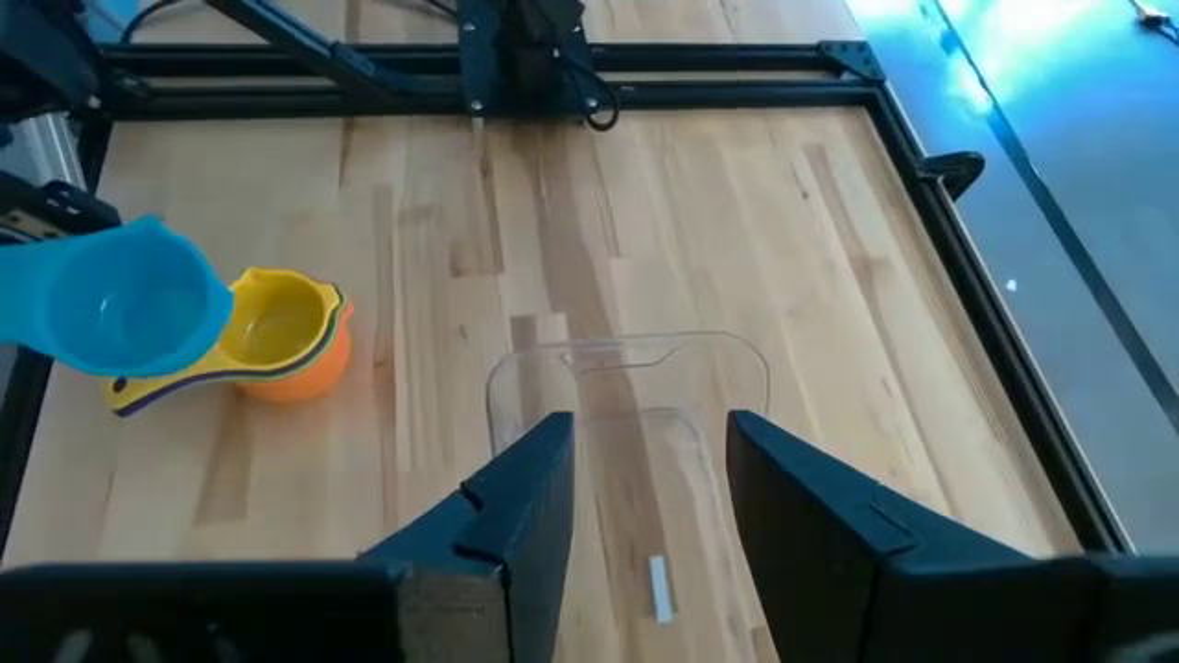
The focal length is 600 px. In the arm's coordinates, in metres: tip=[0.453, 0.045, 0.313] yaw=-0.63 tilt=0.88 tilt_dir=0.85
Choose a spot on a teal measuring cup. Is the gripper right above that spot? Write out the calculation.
Teal measuring cup: at (116, 302)
Spot straight below the gripper: (563, 604)
Offset right in the picture: about -0.210 m
Offset up in the picture: about 0.103 m
Picture right, in the arm's axes = (cos(yaw), sin(yaw)) = (cos(-0.63), sin(-0.63)) = (0.808, -0.589)
Picture up, in the arm's axes = (-sin(yaw), cos(yaw)) = (0.589, 0.808)
Move = offset right * picture right + offset up * picture up = -0.210 * (0.808, -0.589) + 0.103 * (0.589, 0.808) = (-0.109, 0.207) m
Goal = tip + move = (0.453, 0.045) + (-0.109, 0.207) = (0.344, 0.252) m
Length of the move = sqrt((-0.109)^2 + 0.207^2) = 0.234 m
Lined up (within 0.02 m)? 0.234 >= 0.02, so no
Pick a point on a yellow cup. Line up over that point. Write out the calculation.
Yellow cup: at (280, 352)
Spot straight below the gripper: (563, 604)
Offset right in the picture: about -0.195 m
Offset up in the picture: about 0.147 m
Picture right, in the arm's axes = (cos(yaw), sin(yaw)) = (cos(-0.63), sin(-0.63)) = (0.808, -0.589)
Picture up, in the arm's axes = (-sin(yaw), cos(yaw)) = (0.589, 0.808)
Move = offset right * picture right + offset up * picture up = -0.195 * (0.808, -0.589) + 0.147 * (0.589, 0.808) = (-0.071, 0.234) m
Goal = tip + move = (0.453, 0.045) + (-0.071, 0.234) = (0.382, 0.279) m
Length of the move = sqrt((-0.071)^2 + 0.234^2) = 0.245 m
Already lined up (within 0.02 m)? 0.245 >= 0.02, so no
